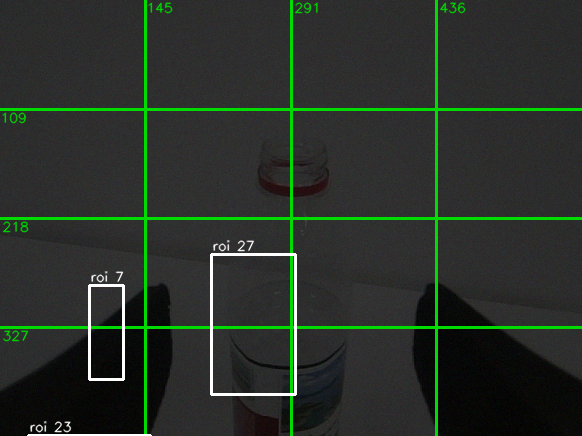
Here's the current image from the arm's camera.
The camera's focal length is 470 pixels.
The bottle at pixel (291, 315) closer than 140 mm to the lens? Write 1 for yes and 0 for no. 0
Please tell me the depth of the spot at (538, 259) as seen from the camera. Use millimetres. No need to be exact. 447
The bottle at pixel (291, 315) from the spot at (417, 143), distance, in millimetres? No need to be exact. 245
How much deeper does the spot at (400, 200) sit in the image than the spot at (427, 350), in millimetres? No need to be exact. 331
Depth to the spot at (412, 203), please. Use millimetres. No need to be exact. 441
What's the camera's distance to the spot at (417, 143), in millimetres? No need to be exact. 409
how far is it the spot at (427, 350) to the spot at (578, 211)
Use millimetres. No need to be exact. 379
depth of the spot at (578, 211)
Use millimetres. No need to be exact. 415
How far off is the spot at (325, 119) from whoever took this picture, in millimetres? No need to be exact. 413
